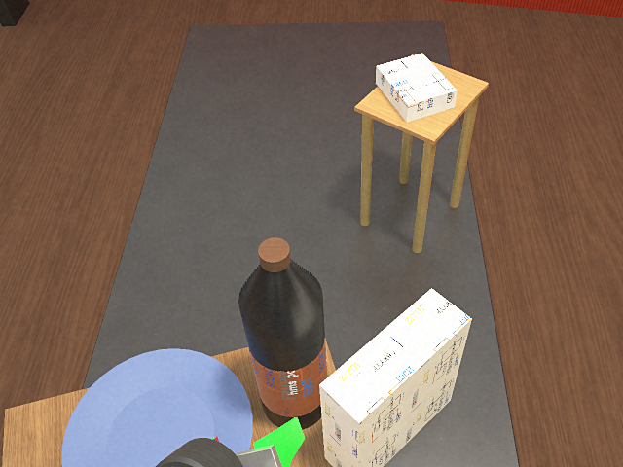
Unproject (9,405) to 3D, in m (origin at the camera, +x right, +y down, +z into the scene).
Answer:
(-0.893, 0.507, 1.891)

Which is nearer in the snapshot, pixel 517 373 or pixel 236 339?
pixel 236 339

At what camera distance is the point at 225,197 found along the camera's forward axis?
109.0 cm

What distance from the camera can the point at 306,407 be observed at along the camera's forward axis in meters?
0.771

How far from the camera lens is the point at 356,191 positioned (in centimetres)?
108.6

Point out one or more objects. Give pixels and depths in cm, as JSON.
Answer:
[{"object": "bottle", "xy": [285, 335], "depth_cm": 64.1}]

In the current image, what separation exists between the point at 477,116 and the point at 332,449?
2149 millimetres

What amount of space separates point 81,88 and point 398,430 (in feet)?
8.548

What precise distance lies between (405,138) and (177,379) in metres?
0.503

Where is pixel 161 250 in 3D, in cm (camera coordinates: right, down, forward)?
(-24.0, 2.7, 102.0)

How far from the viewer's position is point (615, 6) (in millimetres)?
3041

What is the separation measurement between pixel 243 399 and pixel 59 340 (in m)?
1.404

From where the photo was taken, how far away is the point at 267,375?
2.344 ft

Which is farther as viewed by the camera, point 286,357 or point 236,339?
point 236,339

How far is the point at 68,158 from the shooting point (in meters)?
2.594

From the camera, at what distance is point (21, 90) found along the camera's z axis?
290.6cm

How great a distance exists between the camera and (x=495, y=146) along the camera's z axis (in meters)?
2.524
